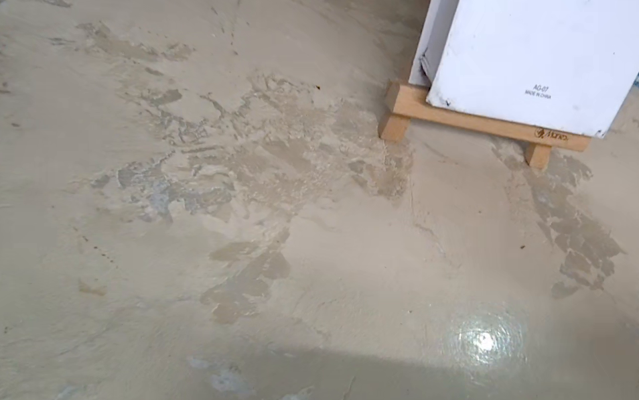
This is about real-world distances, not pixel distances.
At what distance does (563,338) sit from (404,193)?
0.17 m

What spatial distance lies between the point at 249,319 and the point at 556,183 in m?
0.32

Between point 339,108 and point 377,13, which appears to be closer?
point 339,108

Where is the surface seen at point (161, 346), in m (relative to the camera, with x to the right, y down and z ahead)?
(-0.083, 0.076, 0.257)

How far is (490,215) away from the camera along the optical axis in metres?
0.37

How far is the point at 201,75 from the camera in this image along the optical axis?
0.36 meters

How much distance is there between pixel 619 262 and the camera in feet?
1.25

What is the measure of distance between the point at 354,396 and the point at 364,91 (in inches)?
9.63

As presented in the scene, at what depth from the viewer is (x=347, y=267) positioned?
0.31 m

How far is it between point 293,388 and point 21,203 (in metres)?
0.18

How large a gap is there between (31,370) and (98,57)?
19.9 centimetres

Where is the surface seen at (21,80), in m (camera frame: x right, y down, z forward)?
(-0.178, -0.066, 0.325)

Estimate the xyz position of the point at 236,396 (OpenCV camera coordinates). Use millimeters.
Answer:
(-44, 102, 250)

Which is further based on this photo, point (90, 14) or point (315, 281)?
point (90, 14)

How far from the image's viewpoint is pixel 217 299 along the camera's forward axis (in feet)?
0.91

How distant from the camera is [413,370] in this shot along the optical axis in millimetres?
280

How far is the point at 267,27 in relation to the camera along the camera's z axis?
1.349ft

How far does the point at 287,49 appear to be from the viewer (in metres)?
0.40

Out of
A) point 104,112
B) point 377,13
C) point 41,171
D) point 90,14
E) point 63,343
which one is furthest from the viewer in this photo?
point 377,13

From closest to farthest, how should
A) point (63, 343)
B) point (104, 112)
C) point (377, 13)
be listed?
point (63, 343)
point (104, 112)
point (377, 13)

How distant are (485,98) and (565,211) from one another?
159 mm

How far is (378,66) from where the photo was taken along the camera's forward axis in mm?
425
